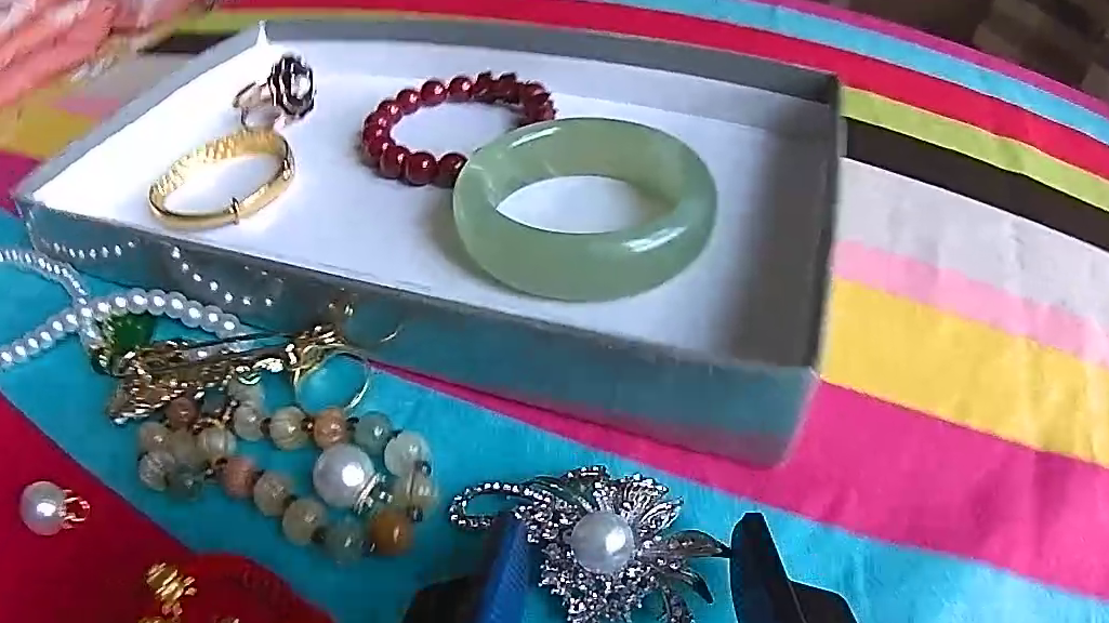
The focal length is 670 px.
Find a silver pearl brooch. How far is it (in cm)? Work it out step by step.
Position in the image: (606, 542)
Edges: (555, 596), (669, 491)
Size in the image = √((669 − 555)² + (596 − 491)²) = 155 px
Actual size ≈ 3.2 cm
Distance = focal length × actual size / size in the image = 670 × 3.2 / 155 = 13.8 cm
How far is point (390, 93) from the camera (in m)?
0.275
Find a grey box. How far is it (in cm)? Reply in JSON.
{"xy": [708, 361], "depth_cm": 13.3}
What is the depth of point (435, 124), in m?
0.253
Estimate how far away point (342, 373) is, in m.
0.164
